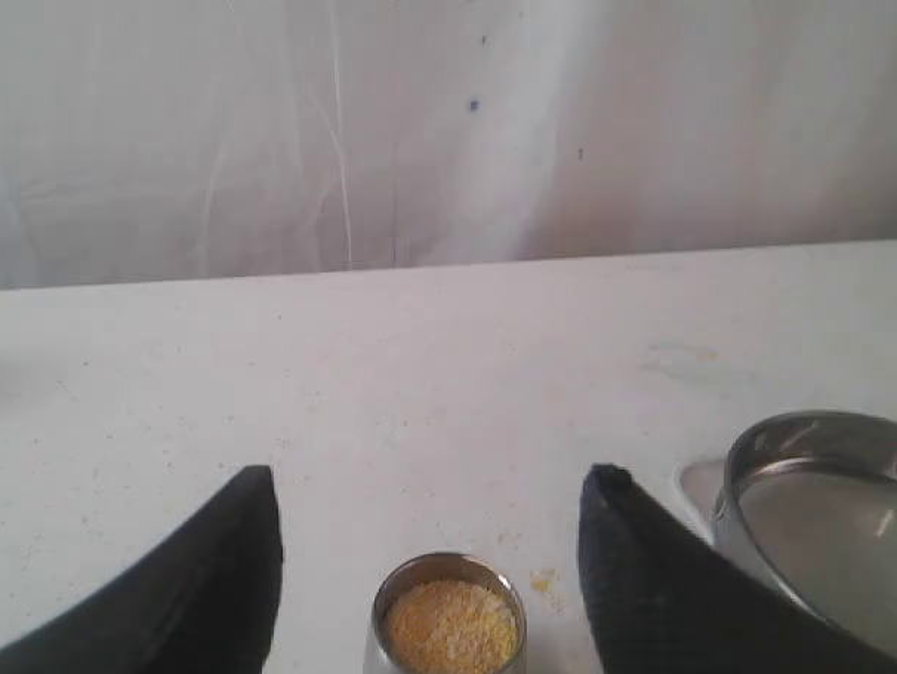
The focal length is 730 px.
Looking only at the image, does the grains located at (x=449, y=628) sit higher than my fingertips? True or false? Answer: false
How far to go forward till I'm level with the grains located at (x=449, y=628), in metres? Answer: approx. 0.151 m
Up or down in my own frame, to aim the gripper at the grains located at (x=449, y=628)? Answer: down
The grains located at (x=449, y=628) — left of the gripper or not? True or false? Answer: false
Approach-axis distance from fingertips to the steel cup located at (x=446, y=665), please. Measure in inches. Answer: approx. 5.3 in
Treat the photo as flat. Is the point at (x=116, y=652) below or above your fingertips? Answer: below
